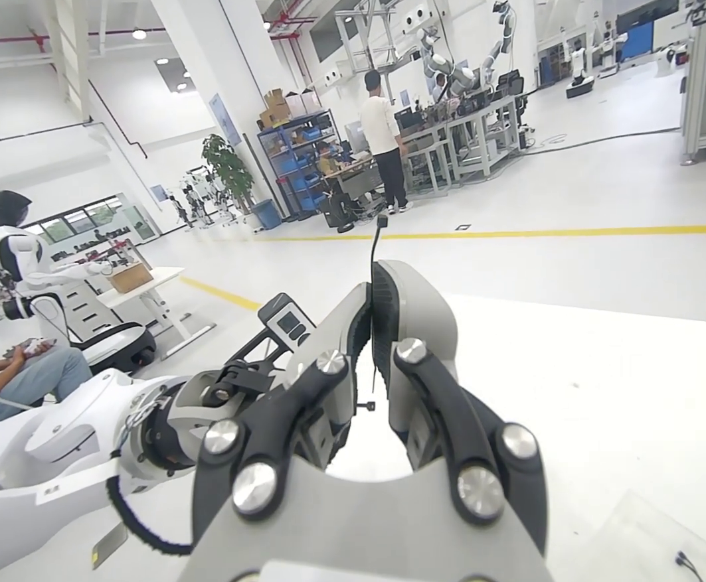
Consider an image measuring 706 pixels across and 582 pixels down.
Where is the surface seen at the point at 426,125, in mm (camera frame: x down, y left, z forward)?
(-2253, -1011, 3852)

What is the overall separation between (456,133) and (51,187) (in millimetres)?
6971

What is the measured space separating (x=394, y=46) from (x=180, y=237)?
17.820 feet

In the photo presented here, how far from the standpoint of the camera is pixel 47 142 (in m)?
5.46

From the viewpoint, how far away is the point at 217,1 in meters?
4.21

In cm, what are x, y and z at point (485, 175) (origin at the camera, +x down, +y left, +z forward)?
(-147.6, -169.5, 360.3)

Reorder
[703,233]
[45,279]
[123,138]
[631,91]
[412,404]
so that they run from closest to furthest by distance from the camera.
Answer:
[412,404] → [703,233] → [45,279] → [631,91] → [123,138]

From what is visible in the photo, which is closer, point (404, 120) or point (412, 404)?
point (412, 404)

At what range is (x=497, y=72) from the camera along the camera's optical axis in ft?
12.44

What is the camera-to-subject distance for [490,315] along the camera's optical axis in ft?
1.96

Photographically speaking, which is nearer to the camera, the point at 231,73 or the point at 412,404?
the point at 412,404

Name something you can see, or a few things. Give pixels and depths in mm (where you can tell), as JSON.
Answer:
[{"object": "zip tie", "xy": [382, 221]}, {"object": "desk", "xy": [585, 385], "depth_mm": 404}]

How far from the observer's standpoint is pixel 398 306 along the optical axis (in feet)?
0.33

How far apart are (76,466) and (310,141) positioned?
5.33m

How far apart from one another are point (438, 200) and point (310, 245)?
69.88 inches

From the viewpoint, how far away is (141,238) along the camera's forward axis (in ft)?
20.67

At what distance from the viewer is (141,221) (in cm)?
630.3

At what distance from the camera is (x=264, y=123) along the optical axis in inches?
185.41
